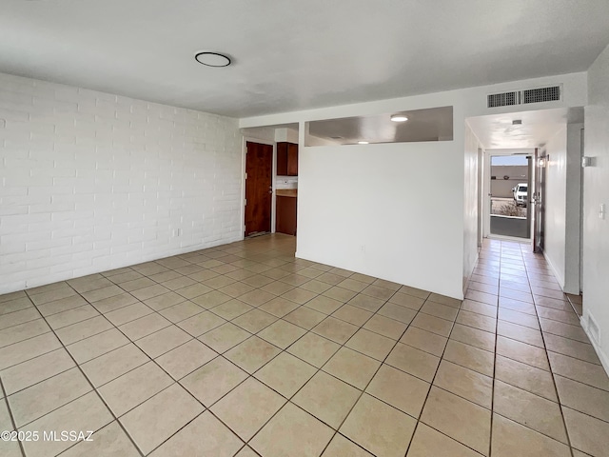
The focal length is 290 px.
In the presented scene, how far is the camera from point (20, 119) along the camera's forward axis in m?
3.32

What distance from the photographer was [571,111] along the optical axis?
2.89 meters

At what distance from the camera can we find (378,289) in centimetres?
371

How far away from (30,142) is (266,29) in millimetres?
3248

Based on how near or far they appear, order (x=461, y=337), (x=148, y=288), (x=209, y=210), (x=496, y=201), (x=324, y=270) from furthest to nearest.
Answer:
(x=496, y=201) > (x=209, y=210) > (x=324, y=270) > (x=148, y=288) > (x=461, y=337)

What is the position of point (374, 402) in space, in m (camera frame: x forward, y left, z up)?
(1.82, -0.44, -1.09)

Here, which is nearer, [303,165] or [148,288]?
[148,288]

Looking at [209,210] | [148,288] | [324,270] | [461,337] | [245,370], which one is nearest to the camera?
[245,370]

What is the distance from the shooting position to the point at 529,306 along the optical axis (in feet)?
10.9

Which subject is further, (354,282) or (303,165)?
(303,165)

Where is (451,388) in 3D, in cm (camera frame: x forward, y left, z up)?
(194, -99, -108)

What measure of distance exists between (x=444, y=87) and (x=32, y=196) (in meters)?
4.99

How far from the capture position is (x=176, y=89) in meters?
3.72

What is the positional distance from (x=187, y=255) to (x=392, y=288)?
3478 millimetres

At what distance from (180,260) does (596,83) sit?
5.40m

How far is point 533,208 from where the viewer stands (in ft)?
20.1

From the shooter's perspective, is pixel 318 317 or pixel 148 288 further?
pixel 148 288

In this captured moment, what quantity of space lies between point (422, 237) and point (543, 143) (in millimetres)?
3746

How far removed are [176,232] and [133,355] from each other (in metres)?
3.10

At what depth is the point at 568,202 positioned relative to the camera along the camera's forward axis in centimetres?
371

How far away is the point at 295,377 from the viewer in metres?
2.04

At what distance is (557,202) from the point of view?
4348mm

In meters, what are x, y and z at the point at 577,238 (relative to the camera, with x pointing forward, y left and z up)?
(3.63, -3.42, -0.13)
